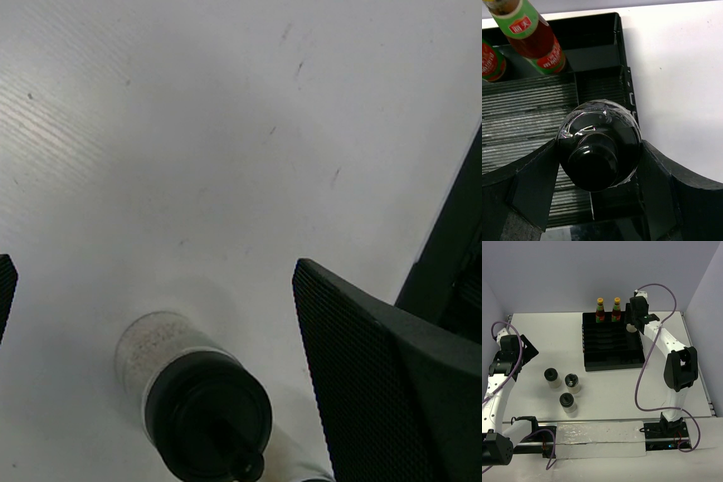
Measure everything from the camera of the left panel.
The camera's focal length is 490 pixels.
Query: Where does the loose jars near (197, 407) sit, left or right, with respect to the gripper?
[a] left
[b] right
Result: b
